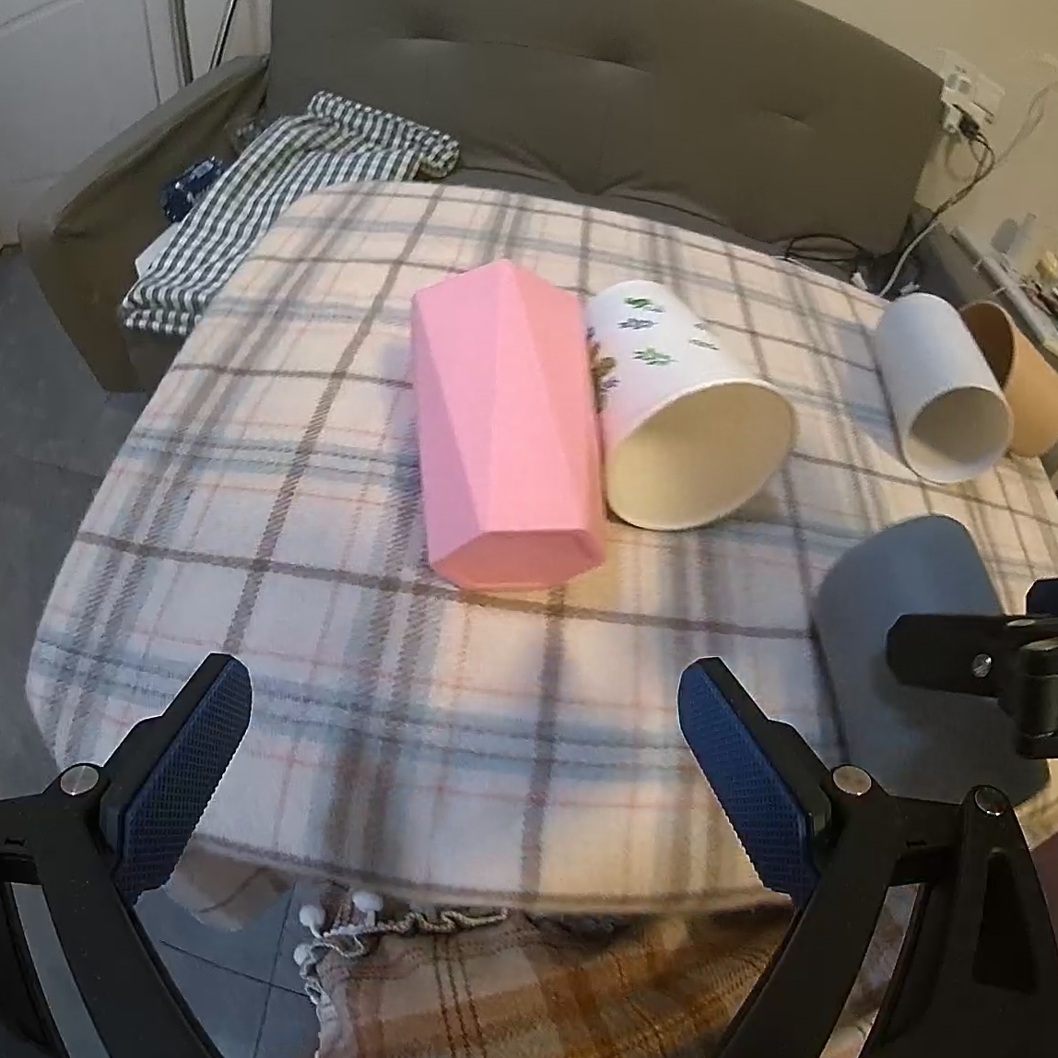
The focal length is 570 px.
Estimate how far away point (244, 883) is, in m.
0.189
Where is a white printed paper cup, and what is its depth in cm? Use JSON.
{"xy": [696, 434], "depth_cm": 19.7}
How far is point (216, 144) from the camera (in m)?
0.717
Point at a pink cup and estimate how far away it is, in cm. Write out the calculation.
Pixel: (501, 375)
Opposite edges: (418, 433), (595, 418)
Size in pixels = sqrt((595 - 418)^2 + (433 - 418)^2) = 178 px
Actual size ≈ 5.3 cm
Distance = focal length * actual size / size in pixels = 570 * 5.3 / 178 = 17.0 cm
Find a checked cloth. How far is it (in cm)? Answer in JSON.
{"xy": [440, 742], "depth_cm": 15.5}
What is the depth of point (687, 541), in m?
0.202
